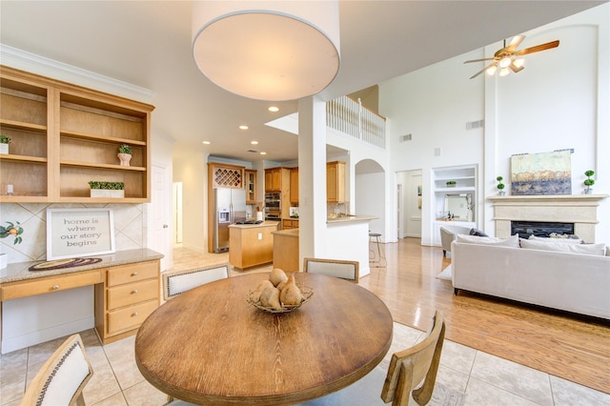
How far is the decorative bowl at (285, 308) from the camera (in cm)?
116.6
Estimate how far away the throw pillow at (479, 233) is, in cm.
444.7
